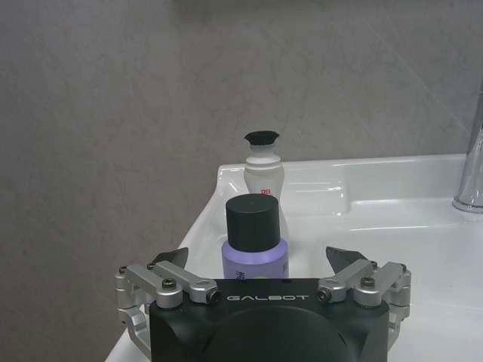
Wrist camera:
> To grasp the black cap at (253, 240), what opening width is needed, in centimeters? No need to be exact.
I'd say 3cm.
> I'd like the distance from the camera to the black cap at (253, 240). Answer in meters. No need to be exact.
That's 0.16m.
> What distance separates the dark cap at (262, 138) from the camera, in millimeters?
I'd estimate 287mm.
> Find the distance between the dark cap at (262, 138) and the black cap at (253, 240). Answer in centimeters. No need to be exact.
~15cm
